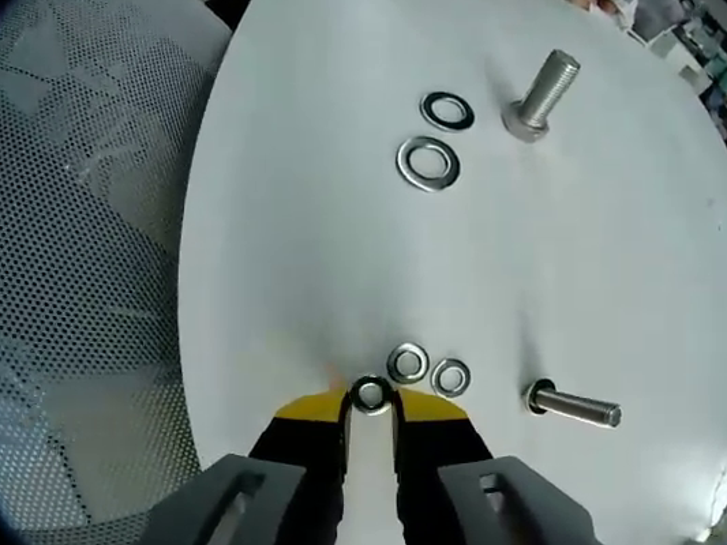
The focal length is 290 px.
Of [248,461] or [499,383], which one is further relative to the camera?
[499,383]

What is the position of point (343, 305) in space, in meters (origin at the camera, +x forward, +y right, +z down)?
(0.136, -0.010, 0.016)

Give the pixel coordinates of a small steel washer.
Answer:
(371, 395)

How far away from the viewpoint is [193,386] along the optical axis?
126mm

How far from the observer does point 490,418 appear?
0.408 feet

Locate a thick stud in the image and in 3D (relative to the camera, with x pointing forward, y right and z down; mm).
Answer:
(544,96), at (123, 109, -104)

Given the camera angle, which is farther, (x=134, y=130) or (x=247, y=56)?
(x=247, y=56)

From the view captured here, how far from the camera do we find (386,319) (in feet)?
0.443

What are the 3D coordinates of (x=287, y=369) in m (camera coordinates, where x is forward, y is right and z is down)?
(0.130, -0.036, 0.047)

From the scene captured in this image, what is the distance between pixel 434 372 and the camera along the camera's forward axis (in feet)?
0.425

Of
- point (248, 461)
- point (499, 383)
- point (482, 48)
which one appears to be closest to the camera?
point (248, 461)

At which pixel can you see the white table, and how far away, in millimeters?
[308,250], 142 millimeters

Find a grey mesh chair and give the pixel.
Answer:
[51,250]

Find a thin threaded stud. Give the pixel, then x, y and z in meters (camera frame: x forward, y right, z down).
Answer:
[574, 408], at (0.089, 0.091, 0.059)

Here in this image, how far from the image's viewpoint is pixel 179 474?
0.401ft

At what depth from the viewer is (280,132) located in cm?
15.8

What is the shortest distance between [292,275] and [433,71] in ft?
0.578

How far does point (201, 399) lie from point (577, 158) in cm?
28.9

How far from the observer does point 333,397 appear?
0.327 ft

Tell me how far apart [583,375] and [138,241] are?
28.9cm

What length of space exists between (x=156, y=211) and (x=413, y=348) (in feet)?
0.615

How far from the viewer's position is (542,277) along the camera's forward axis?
140 millimetres
